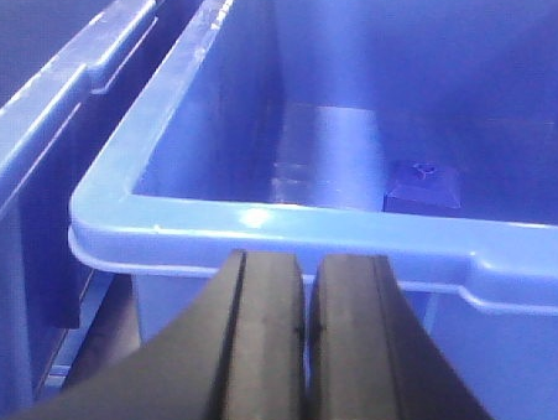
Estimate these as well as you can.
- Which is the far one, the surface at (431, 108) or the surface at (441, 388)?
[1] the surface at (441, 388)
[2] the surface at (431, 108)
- 2
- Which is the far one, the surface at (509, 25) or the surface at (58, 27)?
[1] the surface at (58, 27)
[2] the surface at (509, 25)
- 2
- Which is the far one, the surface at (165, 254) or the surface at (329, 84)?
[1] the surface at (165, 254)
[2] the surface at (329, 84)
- 2
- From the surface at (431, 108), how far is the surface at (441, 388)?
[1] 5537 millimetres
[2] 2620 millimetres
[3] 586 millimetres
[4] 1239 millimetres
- 3
